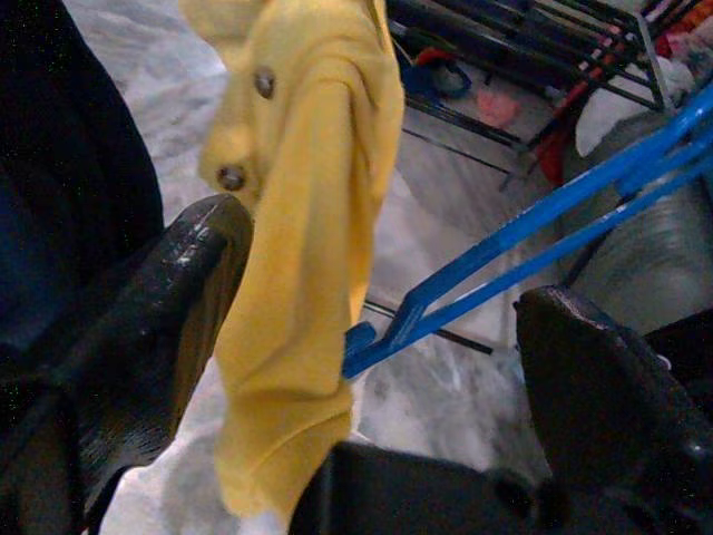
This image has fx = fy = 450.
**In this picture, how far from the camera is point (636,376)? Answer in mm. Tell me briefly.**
Relative to the camera, point (636,376) sits at a depth of 65 millimetres.

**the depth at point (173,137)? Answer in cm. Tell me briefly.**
The depth of point (173,137) is 106.7 centimetres.

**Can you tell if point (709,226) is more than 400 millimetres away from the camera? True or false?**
true

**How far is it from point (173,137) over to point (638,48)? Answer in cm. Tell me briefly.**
Taking depth into account, point (173,137) and point (638,48) are 100.5 centimetres apart.

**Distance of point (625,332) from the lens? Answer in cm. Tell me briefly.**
In camera coordinates, point (625,332) has a depth of 7.2 centimetres.

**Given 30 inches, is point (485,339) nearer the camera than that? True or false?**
false

